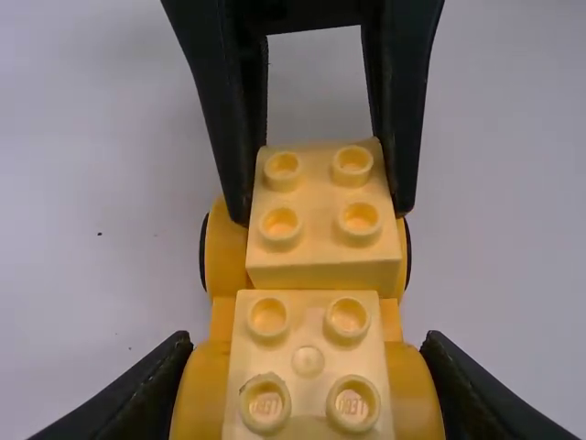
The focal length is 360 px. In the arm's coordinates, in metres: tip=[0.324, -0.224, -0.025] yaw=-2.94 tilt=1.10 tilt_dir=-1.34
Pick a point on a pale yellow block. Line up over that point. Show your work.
Pale yellow block: at (309, 354)
Going straight down, the gripper lands at: (302, 353)
Gap right in the image ~ 0.003 m
Gap up in the image ~ -0.008 m
Image right, in the arm's axes = (cos(yaw), sin(yaw)) = (cos(-2.94), sin(-2.94)) = (-0.980, -0.200)
Image up, in the arm's axes = (-sin(yaw), cos(yaw)) = (0.200, -0.980)
Move = gap right * image right + gap up * image up = 0.003 * (-0.980, -0.200) + (-0.008) * (0.200, -0.980) = (-0.005, 0.007) m
Goal = tip + move = (0.324, -0.224) + (-0.005, 0.007) = (0.319, -0.217) m
Distance to move = sqrt((-0.005)**2 + 0.007**2) = 0.009 m
Already lined up (within 0.02 m)? 0.009 < 0.02, so yes
